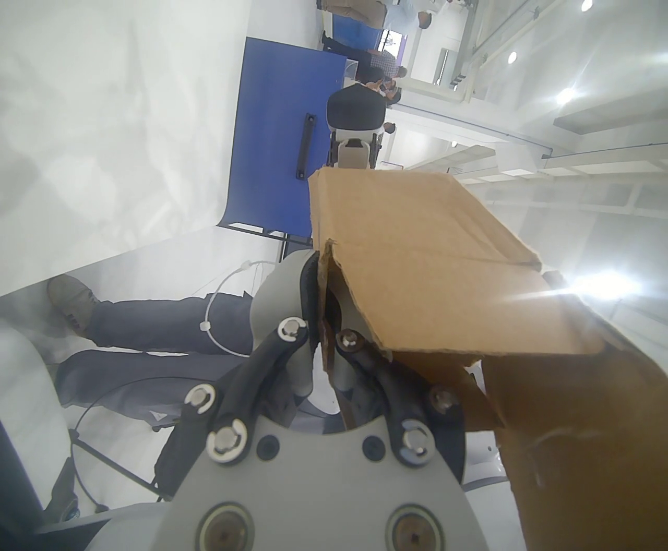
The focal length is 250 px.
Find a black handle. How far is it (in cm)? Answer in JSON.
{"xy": [309, 123], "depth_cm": 53.7}
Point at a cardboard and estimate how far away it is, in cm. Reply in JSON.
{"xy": [446, 289], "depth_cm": 9.5}
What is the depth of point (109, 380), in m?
0.68
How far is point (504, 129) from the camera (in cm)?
488.8
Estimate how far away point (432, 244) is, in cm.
11.3
